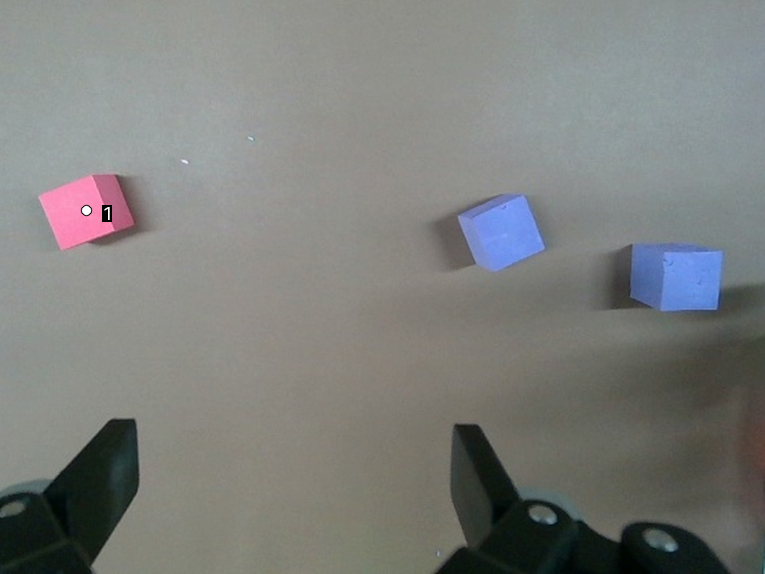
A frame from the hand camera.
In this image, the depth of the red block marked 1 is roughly 53.1 centimetres.
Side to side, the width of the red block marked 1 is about 8.0 centimetres.
